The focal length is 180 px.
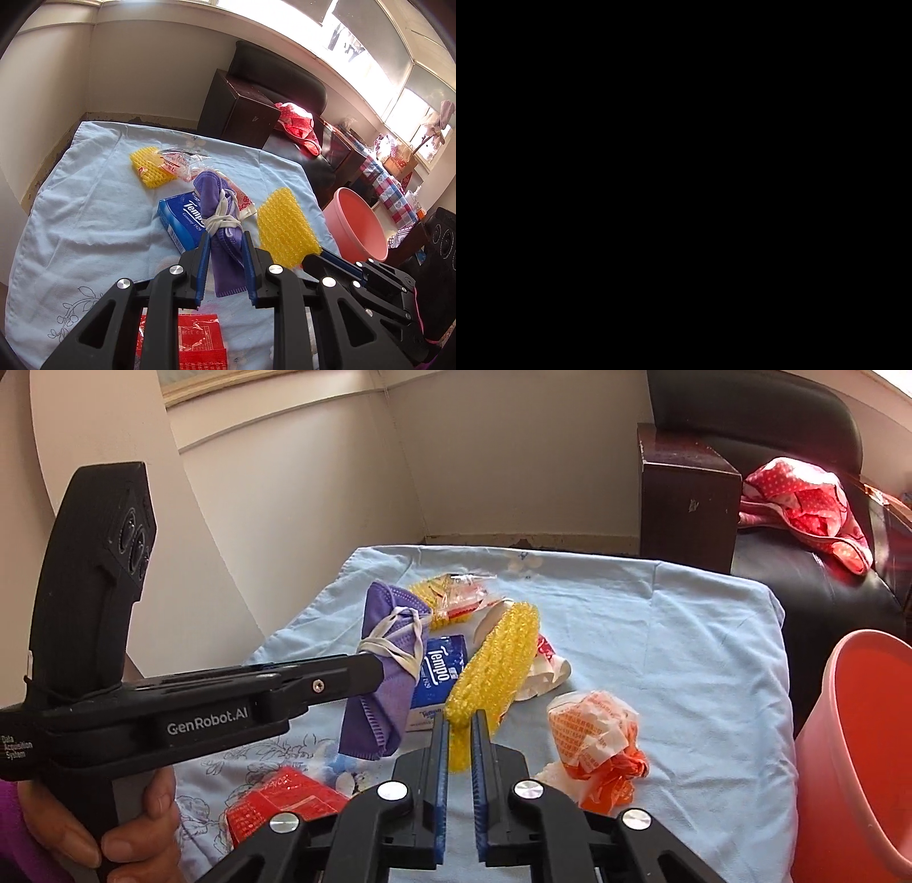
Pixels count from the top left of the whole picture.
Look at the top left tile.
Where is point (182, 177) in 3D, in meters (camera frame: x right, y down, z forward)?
(-0.056, -0.021, 0.222)

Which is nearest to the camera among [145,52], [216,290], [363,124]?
[216,290]

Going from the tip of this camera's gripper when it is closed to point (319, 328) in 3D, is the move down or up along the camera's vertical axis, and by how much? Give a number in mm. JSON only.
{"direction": "down", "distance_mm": 23}

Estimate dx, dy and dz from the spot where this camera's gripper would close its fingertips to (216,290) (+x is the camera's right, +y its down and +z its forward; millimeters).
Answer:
(-8, 40, -9)

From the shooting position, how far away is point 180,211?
20.1cm

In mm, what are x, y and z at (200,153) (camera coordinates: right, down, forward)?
(-50, -79, 336)

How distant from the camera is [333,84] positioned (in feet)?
3.726

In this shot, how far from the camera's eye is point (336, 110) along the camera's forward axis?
1415 millimetres

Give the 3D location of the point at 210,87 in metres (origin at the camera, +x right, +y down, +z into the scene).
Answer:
(-0.110, -0.748, 1.069)

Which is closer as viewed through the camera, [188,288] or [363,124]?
[188,288]

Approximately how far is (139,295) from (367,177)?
180.7 centimetres

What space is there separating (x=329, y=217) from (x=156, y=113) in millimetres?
1324

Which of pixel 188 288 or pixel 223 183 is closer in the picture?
pixel 188 288

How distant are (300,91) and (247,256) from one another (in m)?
1.297

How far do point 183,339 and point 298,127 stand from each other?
108.4 cm

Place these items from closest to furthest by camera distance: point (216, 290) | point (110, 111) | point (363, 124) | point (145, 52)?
1. point (216, 290)
2. point (145, 52)
3. point (110, 111)
4. point (363, 124)

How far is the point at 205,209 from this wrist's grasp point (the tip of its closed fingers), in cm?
2.8

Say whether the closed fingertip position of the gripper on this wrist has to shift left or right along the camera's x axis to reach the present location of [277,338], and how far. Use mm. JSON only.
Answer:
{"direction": "right", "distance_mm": 18}

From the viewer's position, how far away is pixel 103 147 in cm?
25.0

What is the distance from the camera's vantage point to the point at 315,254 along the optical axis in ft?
0.403

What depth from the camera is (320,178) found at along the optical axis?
0.866m

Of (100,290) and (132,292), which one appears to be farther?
(100,290)

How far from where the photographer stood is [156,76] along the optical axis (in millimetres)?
937

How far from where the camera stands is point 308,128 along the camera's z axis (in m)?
0.973

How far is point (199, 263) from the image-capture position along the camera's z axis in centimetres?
8.7

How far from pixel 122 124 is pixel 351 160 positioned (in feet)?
3.564

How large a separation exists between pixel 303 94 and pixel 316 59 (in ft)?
1.241
